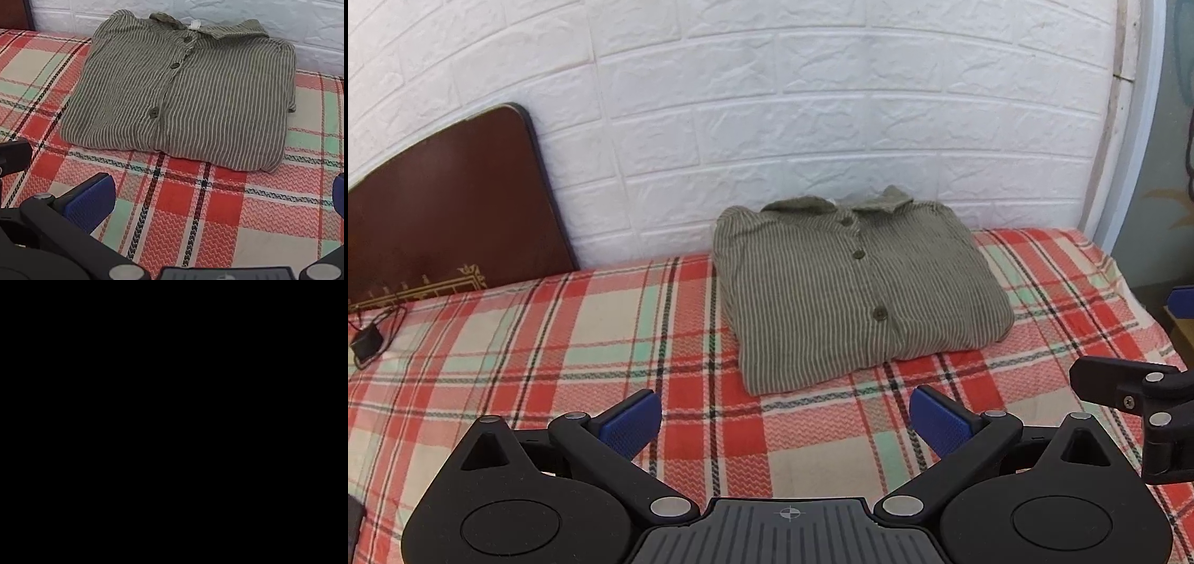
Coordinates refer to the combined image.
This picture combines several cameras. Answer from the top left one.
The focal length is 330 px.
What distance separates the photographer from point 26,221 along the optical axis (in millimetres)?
84

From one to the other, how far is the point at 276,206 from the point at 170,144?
0.403 ft

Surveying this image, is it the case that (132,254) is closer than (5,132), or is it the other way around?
(132,254)

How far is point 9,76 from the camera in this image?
490mm

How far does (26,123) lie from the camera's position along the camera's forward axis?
422 mm

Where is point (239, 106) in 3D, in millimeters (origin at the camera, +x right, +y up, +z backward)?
(69, 35, -339)

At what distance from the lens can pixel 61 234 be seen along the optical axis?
2.98 inches

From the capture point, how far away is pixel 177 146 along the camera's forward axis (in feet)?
1.10

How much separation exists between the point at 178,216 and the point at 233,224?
5.3 centimetres

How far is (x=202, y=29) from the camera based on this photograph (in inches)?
15.47

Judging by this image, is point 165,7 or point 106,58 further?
point 165,7

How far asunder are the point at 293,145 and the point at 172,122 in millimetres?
139

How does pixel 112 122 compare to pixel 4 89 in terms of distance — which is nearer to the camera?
pixel 112 122

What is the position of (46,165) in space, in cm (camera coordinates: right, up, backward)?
(-14.8, -3.3, -37.3)

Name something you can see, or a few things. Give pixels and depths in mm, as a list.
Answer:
- bedspread (262, 208): 317 mm

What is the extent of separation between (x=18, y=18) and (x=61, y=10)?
102 mm

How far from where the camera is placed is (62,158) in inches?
14.91

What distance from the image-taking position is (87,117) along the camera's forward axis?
1.215 ft
